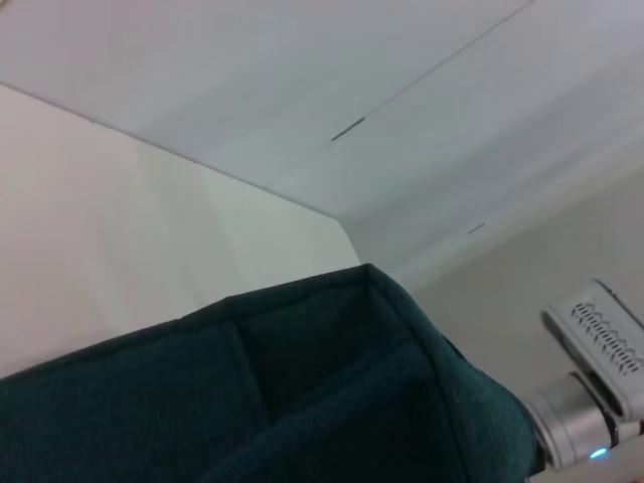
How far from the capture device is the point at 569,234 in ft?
5.216

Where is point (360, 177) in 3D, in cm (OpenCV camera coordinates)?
(6.0, -8.9, 81.2)

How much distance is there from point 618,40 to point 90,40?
0.644 m

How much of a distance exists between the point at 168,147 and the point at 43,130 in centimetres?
14.4

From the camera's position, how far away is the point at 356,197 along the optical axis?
34.27 inches

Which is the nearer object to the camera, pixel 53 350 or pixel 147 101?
pixel 53 350

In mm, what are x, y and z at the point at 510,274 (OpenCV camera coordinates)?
(518, 79, 1636)

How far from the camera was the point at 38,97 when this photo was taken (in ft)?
1.434

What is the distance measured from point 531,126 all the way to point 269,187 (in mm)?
432

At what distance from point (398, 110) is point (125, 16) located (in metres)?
0.354

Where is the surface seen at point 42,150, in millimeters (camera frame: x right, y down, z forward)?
(-184, -63, 416)

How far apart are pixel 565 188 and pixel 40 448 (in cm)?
130.9

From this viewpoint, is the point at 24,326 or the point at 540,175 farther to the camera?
the point at 540,175

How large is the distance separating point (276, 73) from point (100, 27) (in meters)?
0.165

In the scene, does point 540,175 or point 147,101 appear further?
point 540,175

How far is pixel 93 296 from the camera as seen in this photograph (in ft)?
1.266

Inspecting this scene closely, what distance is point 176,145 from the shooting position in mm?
564

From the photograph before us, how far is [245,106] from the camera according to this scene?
1.817ft

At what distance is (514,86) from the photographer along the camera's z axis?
759 mm

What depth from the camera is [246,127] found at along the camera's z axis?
0.584 m

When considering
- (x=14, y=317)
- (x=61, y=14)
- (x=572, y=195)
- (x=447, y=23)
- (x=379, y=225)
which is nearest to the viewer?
(x=14, y=317)

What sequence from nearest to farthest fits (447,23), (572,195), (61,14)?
(61,14)
(447,23)
(572,195)

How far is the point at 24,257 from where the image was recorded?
354 mm
